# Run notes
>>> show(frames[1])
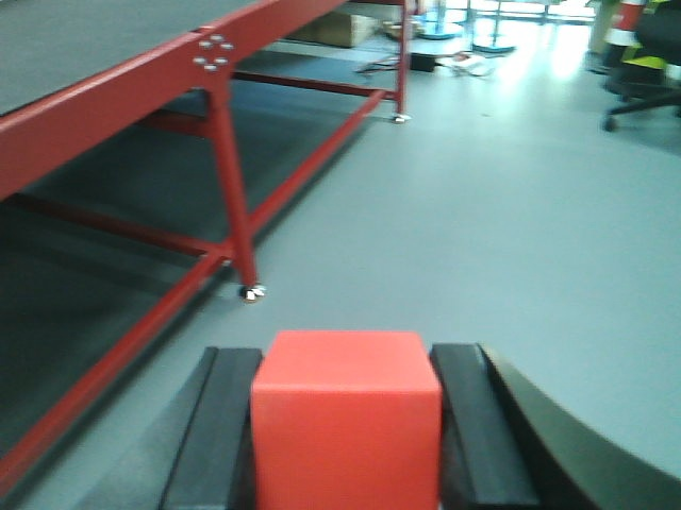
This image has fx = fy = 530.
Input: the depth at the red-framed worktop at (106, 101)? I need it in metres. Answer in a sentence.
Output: The red-framed worktop at (106, 101) is at a depth of 0.95 m.
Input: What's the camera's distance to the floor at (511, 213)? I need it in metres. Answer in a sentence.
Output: In this image, the depth of the floor at (511, 213) is roughly 1.90 m.
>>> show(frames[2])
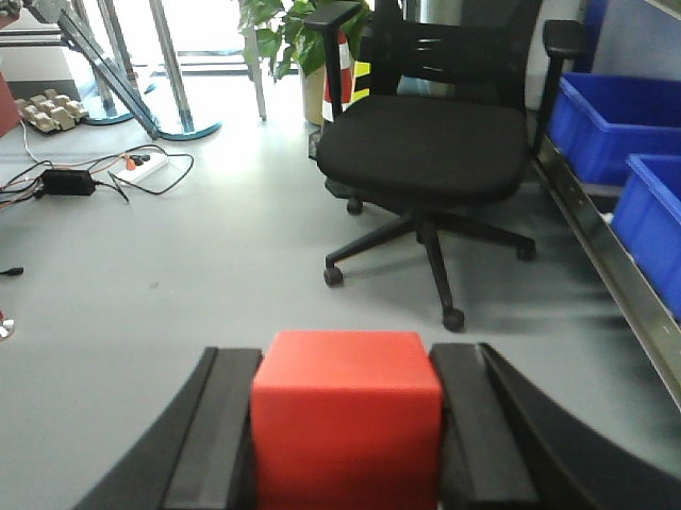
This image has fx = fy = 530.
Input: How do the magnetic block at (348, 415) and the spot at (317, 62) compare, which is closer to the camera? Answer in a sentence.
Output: Between the magnetic block at (348, 415) and the spot at (317, 62), the one more in the foreground is the magnetic block at (348, 415).
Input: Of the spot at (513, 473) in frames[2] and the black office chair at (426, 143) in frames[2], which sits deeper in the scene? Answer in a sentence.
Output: Of the spot at (513, 473) in frames[2] and the black office chair at (426, 143) in frames[2], the more distant from the viewpoint is the black office chair at (426, 143) in frames[2].
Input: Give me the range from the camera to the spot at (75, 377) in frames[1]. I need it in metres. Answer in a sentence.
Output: The camera sees the spot at (75, 377) in frames[1] at a depth of 1.36 m.
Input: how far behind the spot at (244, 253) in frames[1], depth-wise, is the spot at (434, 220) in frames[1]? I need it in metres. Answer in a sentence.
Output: Seen from the camera, the spot at (434, 220) in frames[1] lies further off than the spot at (244, 253) in frames[1] by about 0.39 m.
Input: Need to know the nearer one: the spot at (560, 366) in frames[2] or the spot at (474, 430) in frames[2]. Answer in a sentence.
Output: For the spot at (560, 366) in frames[2] versus the spot at (474, 430) in frames[2], closer to the camera is the spot at (474, 430) in frames[2].
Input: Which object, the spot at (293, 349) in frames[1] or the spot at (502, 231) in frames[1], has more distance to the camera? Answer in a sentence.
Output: Between the spot at (293, 349) in frames[1] and the spot at (502, 231) in frames[1], the object deeper in the scene is the spot at (502, 231) in frames[1].
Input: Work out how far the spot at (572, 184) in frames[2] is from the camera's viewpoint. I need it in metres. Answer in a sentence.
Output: The spot at (572, 184) in frames[2] sits 1.29 m from the camera.
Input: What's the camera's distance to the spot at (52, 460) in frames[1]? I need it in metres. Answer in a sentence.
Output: Looking through the camera, the spot at (52, 460) in frames[1] is about 1.19 m away.
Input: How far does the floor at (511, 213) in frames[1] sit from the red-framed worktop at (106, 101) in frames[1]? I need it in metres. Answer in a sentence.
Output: distance from the red-framed worktop at (106, 101) in frames[1] to the floor at (511, 213) in frames[1] is roughly 1.42 m
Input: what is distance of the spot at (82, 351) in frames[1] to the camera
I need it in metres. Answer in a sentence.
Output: The distance between the camera and the spot at (82, 351) in frames[1] comes out to 1.44 m.
